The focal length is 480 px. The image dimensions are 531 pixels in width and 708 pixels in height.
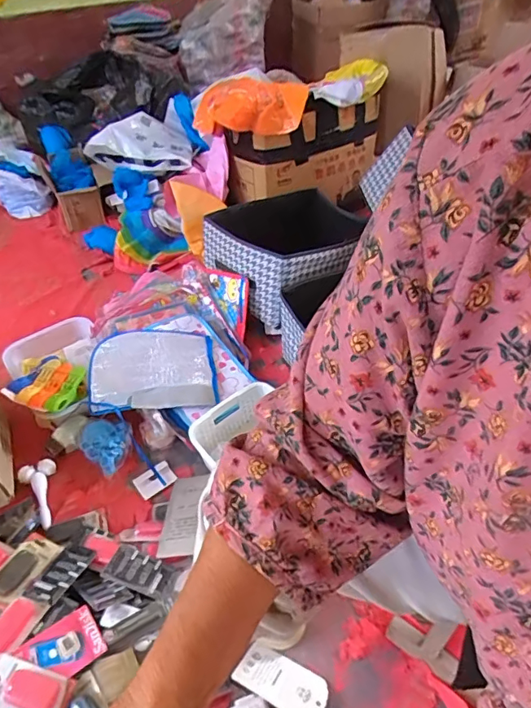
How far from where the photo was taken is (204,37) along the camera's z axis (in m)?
2.124

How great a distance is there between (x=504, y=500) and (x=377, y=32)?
6.023ft

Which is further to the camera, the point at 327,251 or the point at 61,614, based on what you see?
the point at 327,251

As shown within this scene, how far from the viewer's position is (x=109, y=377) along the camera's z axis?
0.982m

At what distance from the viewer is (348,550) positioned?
0.347 metres

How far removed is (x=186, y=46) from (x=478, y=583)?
2.458 meters

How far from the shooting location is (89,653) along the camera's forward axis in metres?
0.649

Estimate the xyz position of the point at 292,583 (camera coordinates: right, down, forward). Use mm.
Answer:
(18, 152, 316)

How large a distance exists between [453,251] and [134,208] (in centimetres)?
155.0

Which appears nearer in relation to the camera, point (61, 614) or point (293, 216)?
point (61, 614)

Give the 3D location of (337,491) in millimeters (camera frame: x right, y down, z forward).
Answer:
(49, 94, 325)

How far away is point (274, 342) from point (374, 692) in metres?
0.744

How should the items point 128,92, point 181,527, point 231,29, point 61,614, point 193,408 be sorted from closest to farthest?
point 61,614 → point 181,527 → point 193,408 → point 128,92 → point 231,29

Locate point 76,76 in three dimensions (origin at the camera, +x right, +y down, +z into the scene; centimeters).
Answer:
(-78.0, -115.1, 197.3)

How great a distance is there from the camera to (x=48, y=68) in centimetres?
222.9

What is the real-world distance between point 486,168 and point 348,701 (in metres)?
0.719

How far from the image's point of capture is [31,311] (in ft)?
4.334

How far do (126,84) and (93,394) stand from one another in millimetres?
1580

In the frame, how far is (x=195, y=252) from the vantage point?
1475 millimetres

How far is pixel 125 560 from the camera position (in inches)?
29.99

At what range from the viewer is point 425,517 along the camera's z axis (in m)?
0.312

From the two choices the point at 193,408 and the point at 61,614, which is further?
the point at 193,408

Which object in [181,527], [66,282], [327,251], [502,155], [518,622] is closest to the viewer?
[502,155]
